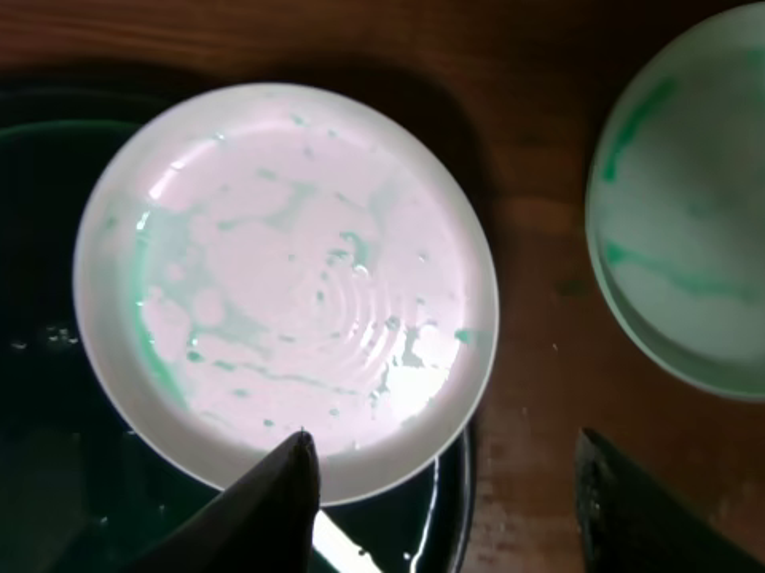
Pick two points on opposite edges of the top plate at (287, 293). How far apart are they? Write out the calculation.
Real size ≈ 18.2 cm
Edges: (75, 257), (495, 323)
Size in pixels = √((495 - 75)² + (323 - 257)²) = 425 px
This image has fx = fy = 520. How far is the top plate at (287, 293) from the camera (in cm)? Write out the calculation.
Distance from the camera = focal length × real size / size in pixels = 520 × 18.2 / 425 = 22.3 cm
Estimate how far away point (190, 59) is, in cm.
24.3
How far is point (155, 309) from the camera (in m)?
0.23
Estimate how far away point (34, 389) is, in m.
0.25
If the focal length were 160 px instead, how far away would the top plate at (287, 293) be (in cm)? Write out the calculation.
Distance from the camera = focal length × real size / size in pixels = 160 × 18.2 / 425 = 6.9 cm
